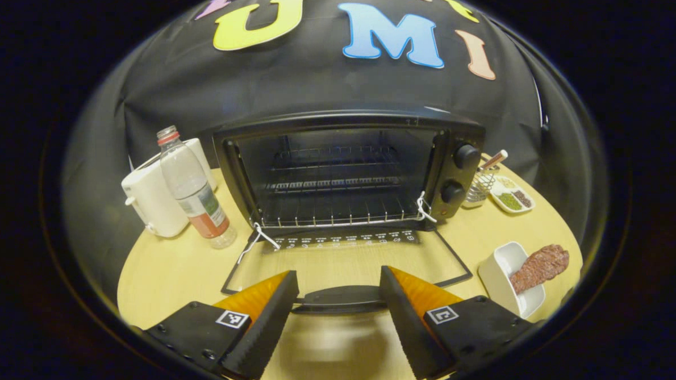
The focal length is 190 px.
Which is farther out, pixel (250, 169) or pixel (453, 98)?
pixel (453, 98)

Distance of pixel (487, 221) from the lens? A rough figure will do.
~10 inches

Say the depth of pixel (352, 115). A rough figure will do.
~7 inches

